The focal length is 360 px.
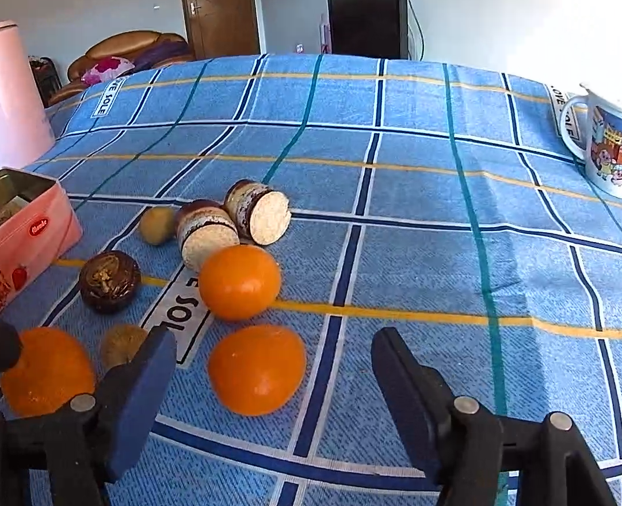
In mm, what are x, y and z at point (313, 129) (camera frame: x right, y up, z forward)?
(5, 126, 347)

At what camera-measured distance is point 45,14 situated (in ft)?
8.049

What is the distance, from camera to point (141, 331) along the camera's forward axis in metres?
0.140

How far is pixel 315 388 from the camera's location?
14.0cm

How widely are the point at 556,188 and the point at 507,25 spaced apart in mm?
1120

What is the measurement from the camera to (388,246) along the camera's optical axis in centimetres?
20.4

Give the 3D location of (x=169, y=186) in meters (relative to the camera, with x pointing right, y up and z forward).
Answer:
(-0.115, 0.054, 0.269)

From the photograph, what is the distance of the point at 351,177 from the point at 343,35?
1.904 meters

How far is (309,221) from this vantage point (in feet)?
0.755

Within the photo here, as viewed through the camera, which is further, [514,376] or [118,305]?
[118,305]

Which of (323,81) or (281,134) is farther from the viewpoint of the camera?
(323,81)

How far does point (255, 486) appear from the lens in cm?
10.8

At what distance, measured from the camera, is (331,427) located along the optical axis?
4.97 inches

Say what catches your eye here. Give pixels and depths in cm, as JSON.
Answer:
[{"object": "orange", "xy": [256, 367], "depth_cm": 11.9}, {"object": "tin", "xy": [26, 246], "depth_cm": 17.9}]

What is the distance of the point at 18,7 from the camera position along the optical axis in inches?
87.21

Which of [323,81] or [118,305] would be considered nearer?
[118,305]

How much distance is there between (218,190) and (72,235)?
11.8 cm

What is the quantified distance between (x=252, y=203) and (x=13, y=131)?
0.407 meters
